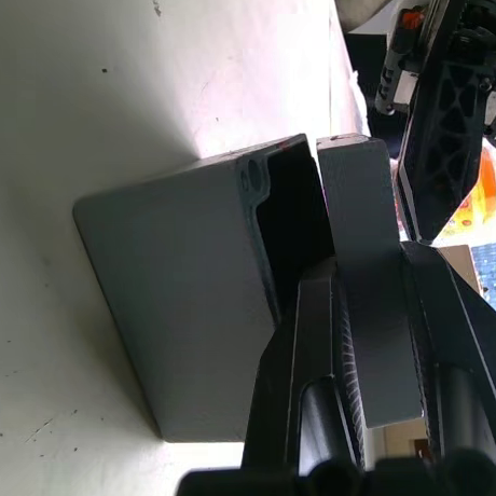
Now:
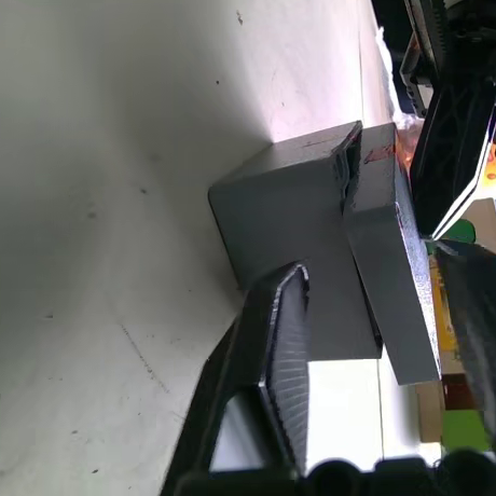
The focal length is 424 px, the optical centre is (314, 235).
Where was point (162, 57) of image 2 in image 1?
[1, 16]
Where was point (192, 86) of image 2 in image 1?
[59, 67]
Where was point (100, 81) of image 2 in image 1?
out of view
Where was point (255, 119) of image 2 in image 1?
[170, 127]
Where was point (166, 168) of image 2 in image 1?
out of view
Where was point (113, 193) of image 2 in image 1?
out of view
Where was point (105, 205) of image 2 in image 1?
out of view
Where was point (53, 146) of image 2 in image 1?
out of view
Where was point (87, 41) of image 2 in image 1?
out of view
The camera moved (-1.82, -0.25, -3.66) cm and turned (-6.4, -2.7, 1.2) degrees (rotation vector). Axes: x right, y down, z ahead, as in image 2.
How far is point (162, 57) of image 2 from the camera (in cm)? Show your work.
In image 1: (1, 16)
Lens distortion: too large to triangulate
Depth ≈ 12.0 cm
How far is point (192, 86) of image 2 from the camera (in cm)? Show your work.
In image 1: (59, 67)
Lens distortion: small
Corrected for the turn = (59, 67) rotated by (6.4, 2.7, -1.2) degrees = (69, 21)
Parallax in x = 69 − 192 = -123 px
Pixels from centre = 69 − 314 = -245 px
Depth = (focal length × move right − pixels from centre × move ahead) / parallax = (424 × (-1.82) − (-245) × (-3.66)) / (-123) = (-771.68 − 896.7) / (-123) = -1668.38 / (-123) = 13.6 cm
